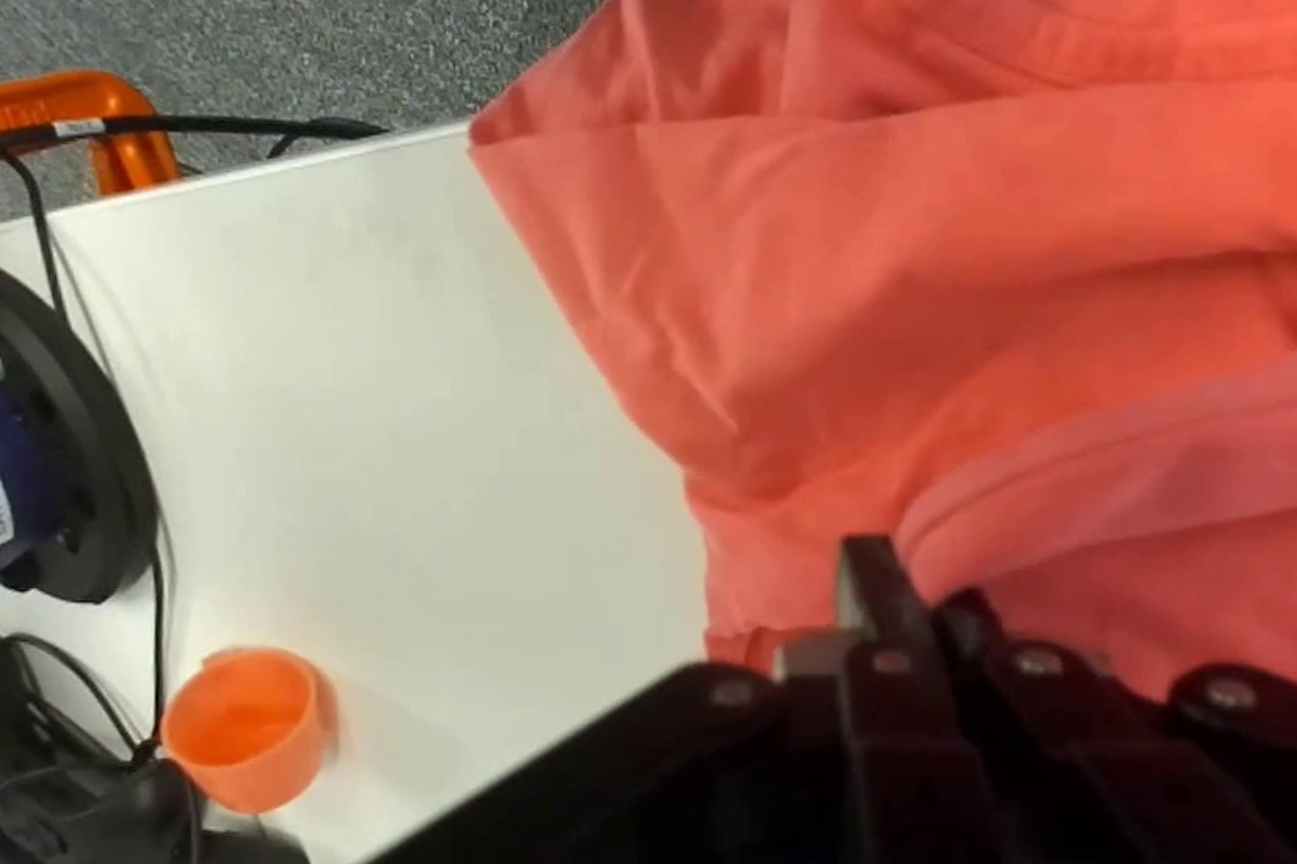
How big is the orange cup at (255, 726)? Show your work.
Physical size ≈ 6.6 cm
Edges: (199, 670), (312, 783)
Size in the image = √((312 − 199)² + (783 − 670)²) = 160 px
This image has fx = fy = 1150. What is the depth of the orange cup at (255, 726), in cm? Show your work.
Depth = focal length × physical size ÷ size in the image = 1150 × 6.6 ÷ 160 = 47.4 cm
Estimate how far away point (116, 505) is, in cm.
47.0
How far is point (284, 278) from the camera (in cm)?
38.1
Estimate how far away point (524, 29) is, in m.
1.177
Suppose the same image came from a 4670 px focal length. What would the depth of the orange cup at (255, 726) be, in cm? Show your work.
Depth = focal length × physical size ÷ size in the image = 4670 × 6.6 ÷ 160 = 192.6 cm
